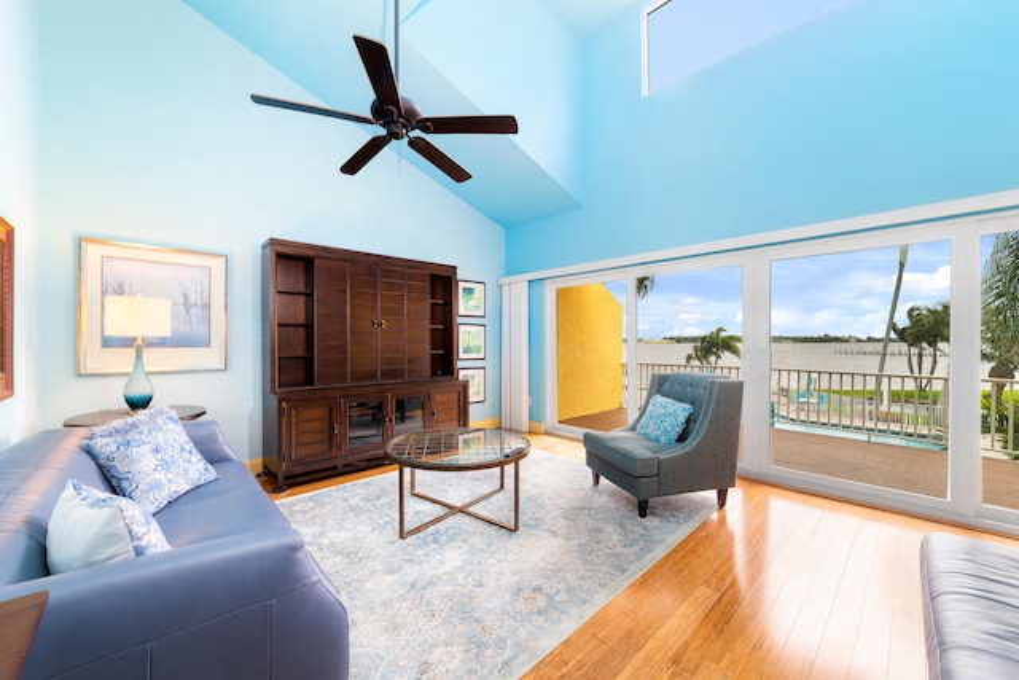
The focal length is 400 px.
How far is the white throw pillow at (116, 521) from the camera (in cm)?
100.5
